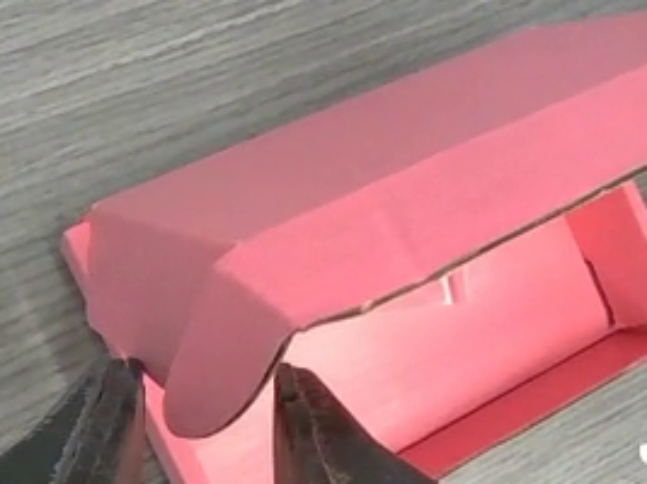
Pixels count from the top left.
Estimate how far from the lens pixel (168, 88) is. 22.6 centimeters
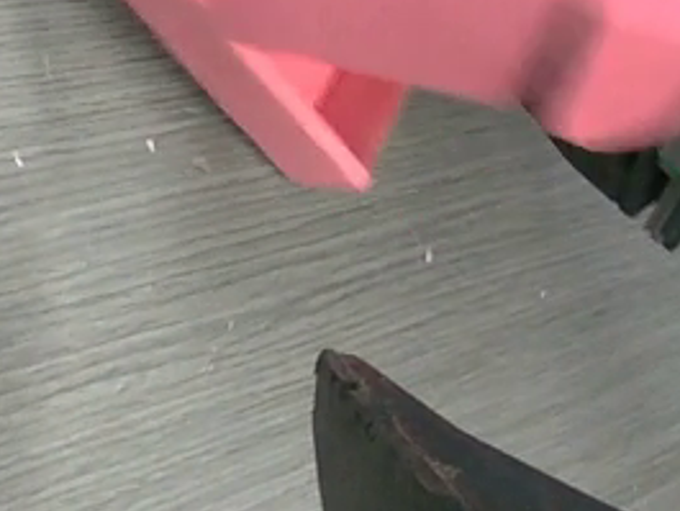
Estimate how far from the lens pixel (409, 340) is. 29.4 centimeters
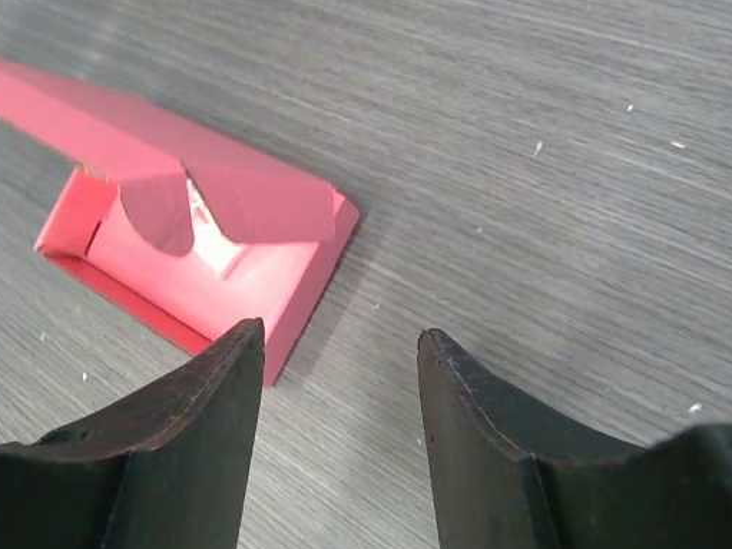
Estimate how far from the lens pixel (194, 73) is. 27.3 centimeters
